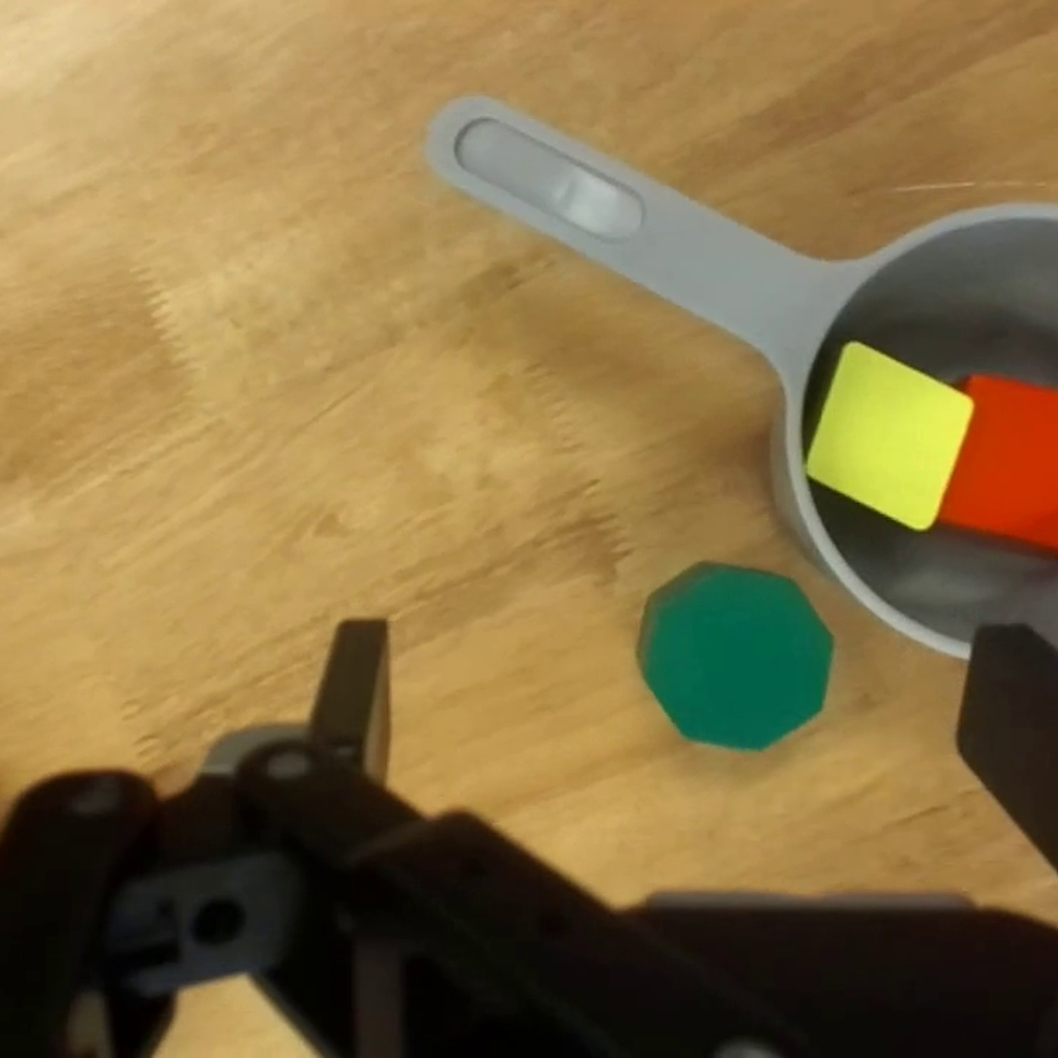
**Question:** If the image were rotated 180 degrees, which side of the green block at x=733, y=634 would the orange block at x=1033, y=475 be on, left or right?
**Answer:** left

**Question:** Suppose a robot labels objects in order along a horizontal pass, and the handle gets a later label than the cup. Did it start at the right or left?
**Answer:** right

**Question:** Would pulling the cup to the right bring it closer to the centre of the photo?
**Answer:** no

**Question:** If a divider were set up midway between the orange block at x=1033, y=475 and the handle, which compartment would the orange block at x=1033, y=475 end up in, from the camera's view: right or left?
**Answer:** right

